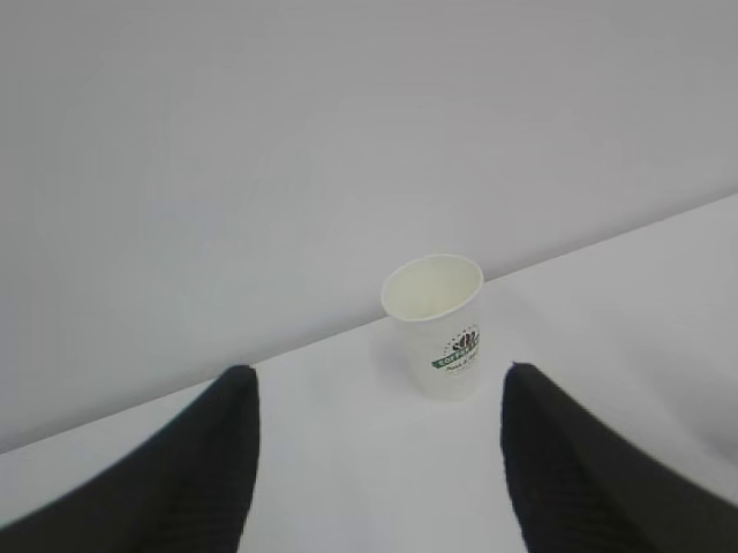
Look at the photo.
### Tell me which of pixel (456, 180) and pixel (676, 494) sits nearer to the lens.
pixel (676, 494)

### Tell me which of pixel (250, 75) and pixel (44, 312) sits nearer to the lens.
pixel (250, 75)

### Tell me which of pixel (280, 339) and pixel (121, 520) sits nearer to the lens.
pixel (121, 520)

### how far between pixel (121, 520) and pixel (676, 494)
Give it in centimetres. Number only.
6.8

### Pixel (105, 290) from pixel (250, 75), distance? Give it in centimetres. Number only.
25.0

